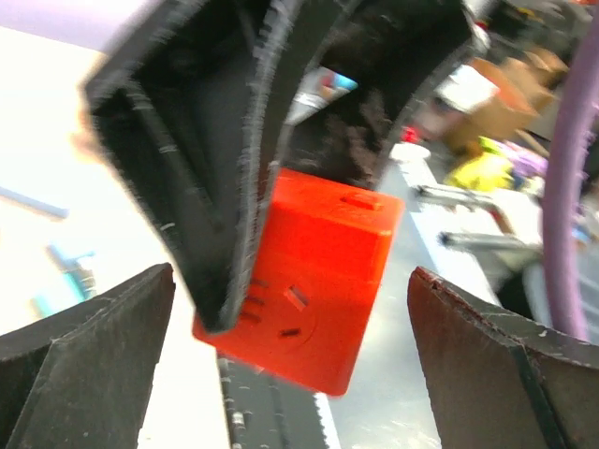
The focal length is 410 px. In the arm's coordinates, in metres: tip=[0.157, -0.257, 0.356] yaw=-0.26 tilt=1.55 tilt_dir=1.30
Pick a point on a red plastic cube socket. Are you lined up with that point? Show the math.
Red plastic cube socket: at (295, 336)
Spot straight below the gripper: (286, 277)
Gap right in the picture ≈ -0.002 m
Gap up in the picture ≈ -0.027 m
Picture right, in the arm's axes = (cos(yaw), sin(yaw)) = (cos(-0.26), sin(-0.26)) = (0.966, -0.257)
Picture up, in the arm's axes = (-sin(yaw), cos(yaw)) = (0.257, 0.966)
Move = gap right × picture right + gap up × picture up = -0.002 × (0.966, -0.257) + (-0.027) × (0.257, 0.966) = (-0.009, -0.026) m
Target = tip + move = (0.157, -0.257) + (-0.009, -0.026) = (0.148, -0.283) m
Distance to move = √((-0.009)² + (-0.026)²) = 0.028 m
Lined up (within 0.02 m)? 0.028 ≥ 0.02, so no
